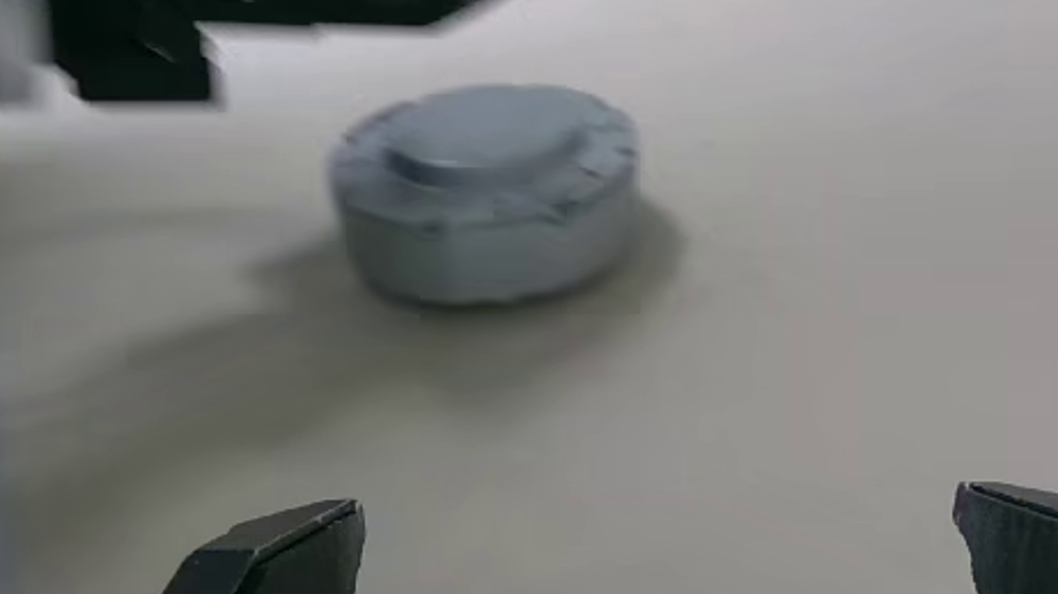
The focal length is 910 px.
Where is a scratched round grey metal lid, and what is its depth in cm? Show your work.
Position in the image: (492, 193)
Edges: (336, 194), (636, 194)
Size in pixels = 636 − 336 = 300 px
Actual size ≈ 8.4 cm
Distance from the camera = focal length × actual size ÷ size in pixels = 910 × 8.4 ÷ 300 = 25.5 cm
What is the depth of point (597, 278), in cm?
26.1
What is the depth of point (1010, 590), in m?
0.092
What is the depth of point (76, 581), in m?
0.189
